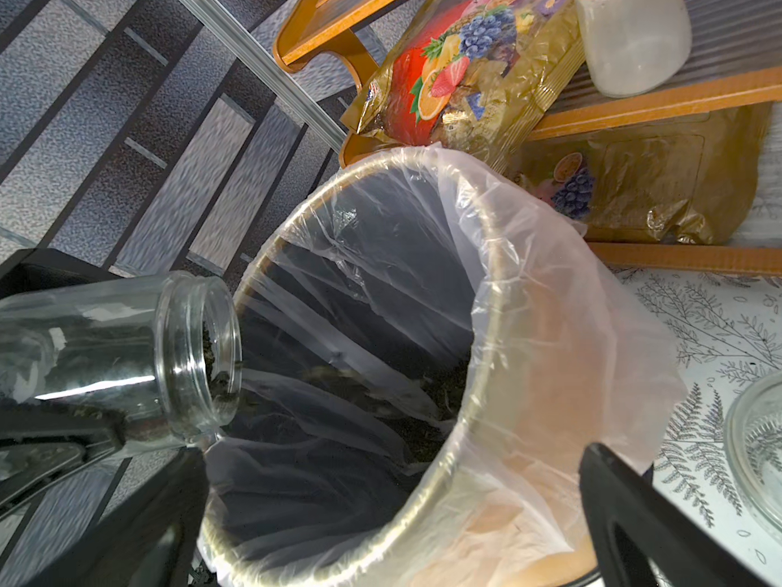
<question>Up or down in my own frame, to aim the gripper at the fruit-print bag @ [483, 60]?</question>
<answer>Move the gripper up.</answer>
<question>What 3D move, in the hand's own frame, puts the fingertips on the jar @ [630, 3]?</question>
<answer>Move 14.9 cm to the right, 11.1 cm up and 21.7 cm forward.</answer>
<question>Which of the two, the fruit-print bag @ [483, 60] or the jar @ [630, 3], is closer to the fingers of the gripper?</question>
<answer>The nearer one: the jar.</answer>
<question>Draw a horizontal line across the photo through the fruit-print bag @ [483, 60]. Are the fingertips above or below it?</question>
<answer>In the photo, the fingertips are below the fruit-print bag @ [483, 60].</answer>
